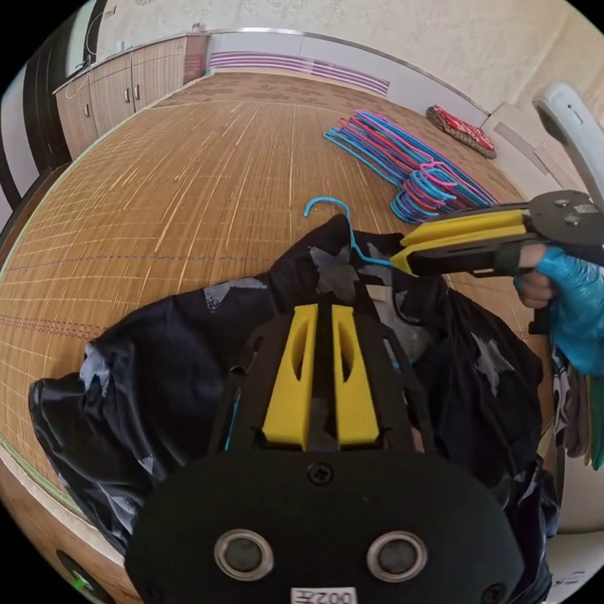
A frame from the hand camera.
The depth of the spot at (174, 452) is fifteen centimetres.
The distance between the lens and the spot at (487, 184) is eighty-two centimetres.
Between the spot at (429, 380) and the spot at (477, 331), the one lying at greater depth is the spot at (477, 331).
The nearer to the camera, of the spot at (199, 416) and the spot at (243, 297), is the spot at (199, 416).
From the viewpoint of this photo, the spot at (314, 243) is twenty-eight centimetres away.
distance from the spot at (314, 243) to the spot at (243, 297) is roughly twelve centimetres
